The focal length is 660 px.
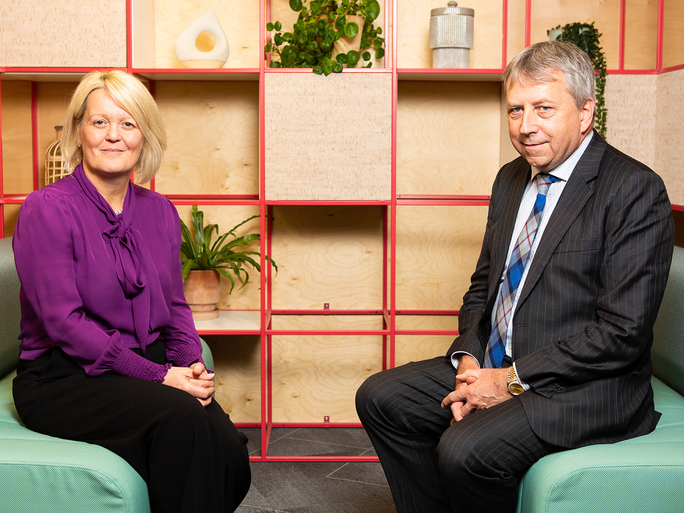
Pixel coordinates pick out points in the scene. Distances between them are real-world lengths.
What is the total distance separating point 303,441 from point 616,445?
1671 millimetres

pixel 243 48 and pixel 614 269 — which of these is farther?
pixel 243 48

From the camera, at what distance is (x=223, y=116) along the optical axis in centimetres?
299

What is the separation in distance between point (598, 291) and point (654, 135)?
4.10 feet

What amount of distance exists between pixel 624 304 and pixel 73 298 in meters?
1.32

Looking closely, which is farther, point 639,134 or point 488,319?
point 639,134

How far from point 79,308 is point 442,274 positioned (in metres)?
1.84

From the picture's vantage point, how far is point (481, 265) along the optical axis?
2035 millimetres

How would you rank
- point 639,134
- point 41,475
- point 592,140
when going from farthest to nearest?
point 639,134 > point 592,140 > point 41,475

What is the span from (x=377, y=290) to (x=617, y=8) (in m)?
1.65

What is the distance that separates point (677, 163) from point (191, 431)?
6.36 ft

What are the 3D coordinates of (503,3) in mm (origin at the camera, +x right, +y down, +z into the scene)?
(636, -992, 2576)

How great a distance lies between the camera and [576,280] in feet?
5.39

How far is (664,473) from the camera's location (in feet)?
4.69

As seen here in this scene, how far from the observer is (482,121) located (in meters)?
3.00

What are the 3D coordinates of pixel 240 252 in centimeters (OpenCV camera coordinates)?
(-47, -2, 301)

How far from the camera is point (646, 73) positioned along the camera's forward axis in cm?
256

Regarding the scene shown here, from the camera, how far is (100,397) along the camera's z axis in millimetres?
1572

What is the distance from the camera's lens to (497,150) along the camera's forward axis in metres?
3.02

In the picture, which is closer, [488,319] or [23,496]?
[23,496]

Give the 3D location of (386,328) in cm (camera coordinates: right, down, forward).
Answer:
(20, 32, 290)

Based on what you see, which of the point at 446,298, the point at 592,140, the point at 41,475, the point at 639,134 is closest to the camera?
the point at 41,475

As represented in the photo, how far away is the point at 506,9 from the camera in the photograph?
2.56m
